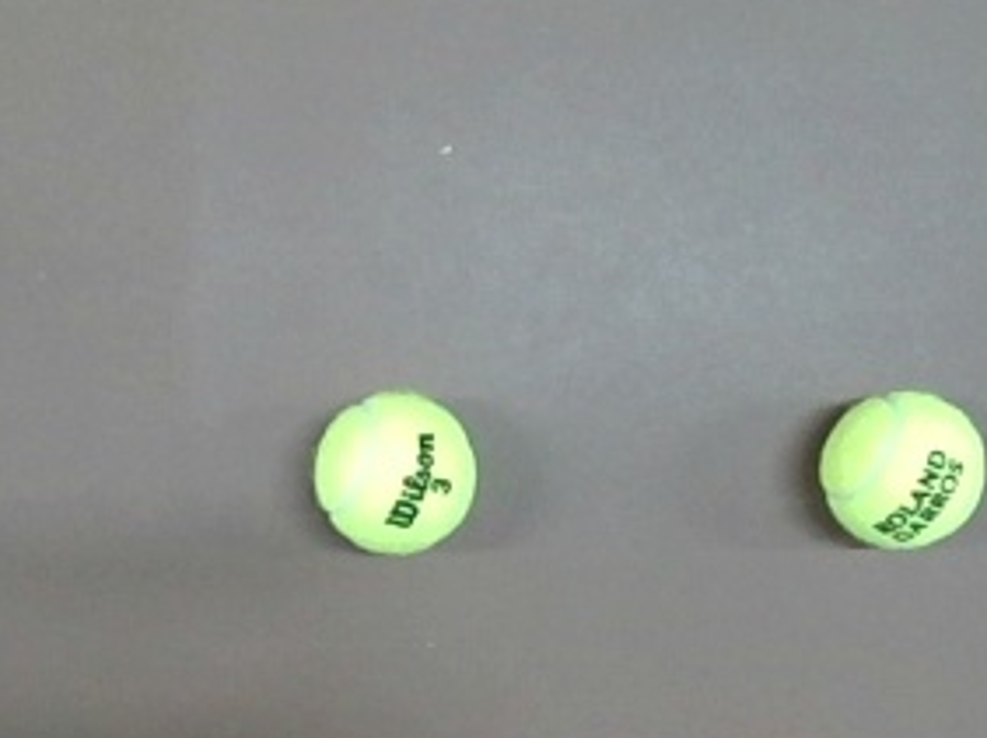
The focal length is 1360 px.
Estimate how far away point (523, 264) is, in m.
0.597
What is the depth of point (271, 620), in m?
0.613
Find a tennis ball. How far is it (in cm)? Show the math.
Position in the image: (400, 473)
Endpoints: (395, 393), (395, 554)
Span in the image = 554 - 393 = 161 px
True span: about 6.6 cm
Distance from the camera = focal length * true span / span in the image = 1360 * 6.6 / 161 = 55.8 cm
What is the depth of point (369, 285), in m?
0.595
